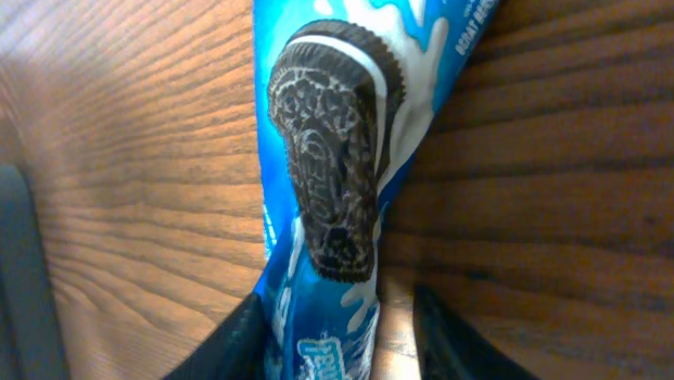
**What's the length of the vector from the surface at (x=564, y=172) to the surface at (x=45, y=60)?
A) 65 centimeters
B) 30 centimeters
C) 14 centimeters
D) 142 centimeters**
B) 30 centimeters

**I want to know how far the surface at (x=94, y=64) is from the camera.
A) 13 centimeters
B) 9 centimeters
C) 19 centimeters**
C) 19 centimeters

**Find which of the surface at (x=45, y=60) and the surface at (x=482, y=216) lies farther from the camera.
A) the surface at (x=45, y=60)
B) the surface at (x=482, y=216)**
A) the surface at (x=45, y=60)

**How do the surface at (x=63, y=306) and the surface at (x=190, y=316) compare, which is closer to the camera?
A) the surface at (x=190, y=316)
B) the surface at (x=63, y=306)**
A) the surface at (x=190, y=316)

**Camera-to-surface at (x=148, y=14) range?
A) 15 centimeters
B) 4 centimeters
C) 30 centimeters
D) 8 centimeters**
A) 15 centimeters

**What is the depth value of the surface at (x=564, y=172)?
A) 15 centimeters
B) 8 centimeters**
B) 8 centimeters

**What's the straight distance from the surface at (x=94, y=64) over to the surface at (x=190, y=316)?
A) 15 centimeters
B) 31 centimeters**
A) 15 centimeters

